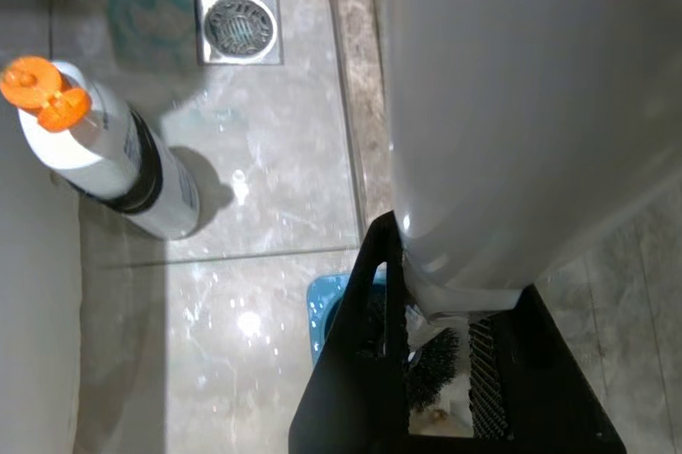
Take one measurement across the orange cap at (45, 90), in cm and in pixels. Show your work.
True size ≈ 2.8 cm
Edge pixels: (28, 111), (60, 73)
Size in the image = √((60 − 28)² + (111 − 73)²) = 50 px
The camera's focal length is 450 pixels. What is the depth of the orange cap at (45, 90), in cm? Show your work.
Distance from the camera = focal length × true size ÷ size in the image = 450 × 2.8 ÷ 50 = 25.2 cm
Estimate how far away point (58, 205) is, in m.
0.451
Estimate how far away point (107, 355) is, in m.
0.471
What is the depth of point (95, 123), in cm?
27.7
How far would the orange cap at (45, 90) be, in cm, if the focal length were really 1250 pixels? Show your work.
Distance from the camera = focal length × true size ÷ size in the image = 1250 × 2.8 ÷ 50 = 70.0 cm
